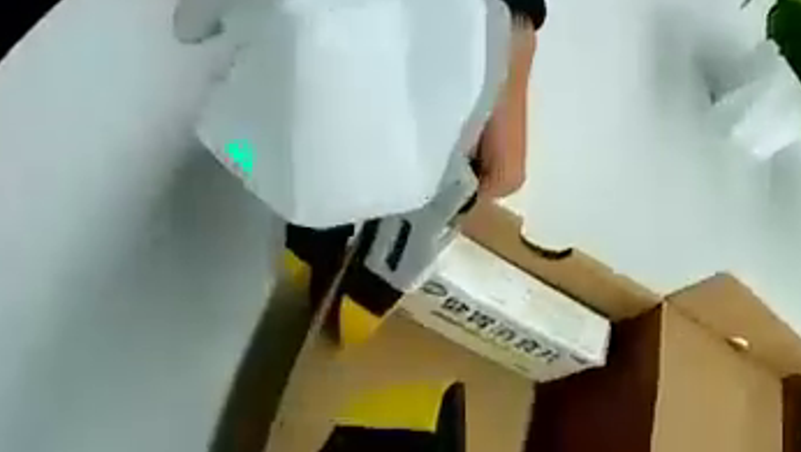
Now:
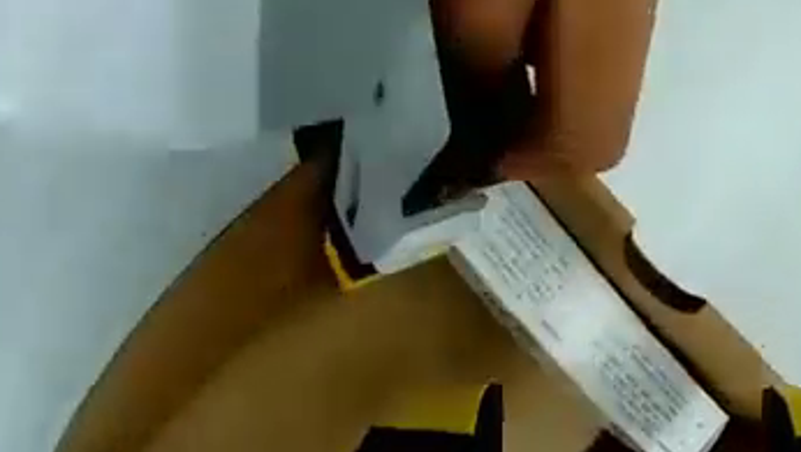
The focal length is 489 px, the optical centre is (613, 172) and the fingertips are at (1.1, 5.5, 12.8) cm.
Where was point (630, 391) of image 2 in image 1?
[553, 320]
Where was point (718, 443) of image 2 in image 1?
[612, 340]
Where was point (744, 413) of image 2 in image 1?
[620, 316]
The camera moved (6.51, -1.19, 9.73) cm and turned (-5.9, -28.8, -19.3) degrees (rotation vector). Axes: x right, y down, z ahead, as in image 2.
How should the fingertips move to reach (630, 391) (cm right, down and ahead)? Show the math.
Match in image 1: (553, 320)
Lens distortion: significant, but it mostly cancels in the depth
Without the rotation = (553, 320) rotated by (5.9, 28.8, 19.3) degrees = (762, 286)
Shift in x = 762 − 630 = 132 px
Pixels from centre = 762 − 613 = 149 px
Depth = (focal length × move right − pixels from centre × move ahead) / shift = (489 × 6.51 − 149 × 9.73) / 132 = (3183.39 − 1449.77) / 132 = 1733.62 / 132 = 13.1 cm
Right of the camera ≈ 0.5 cm
Down from the camera ≈ 6.3 cm
Offset = (right, down, depth) − fingertips = (0.5, 6.3, 13.1) − (1.1, 5.5, 12.8) = (-0.6, 0.8, 0.3) cm
Between the fingers? yes
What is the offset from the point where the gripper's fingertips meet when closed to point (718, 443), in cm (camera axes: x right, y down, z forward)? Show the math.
Match in image 1: (612, 340)
Lens distortion: too large to triangulate
Depth by eye ≈ 15.5 cm
Right of the camera ≈ 3.8 cm
Down from the camera ≈ 9.9 cm
Offset = (right, down, depth) − fingertips = (3.8, 9.9, 15.5) − (1.1, 5.5, 12.8) = (2.7, 4.4, 2.7) cm
Between the fingers? no
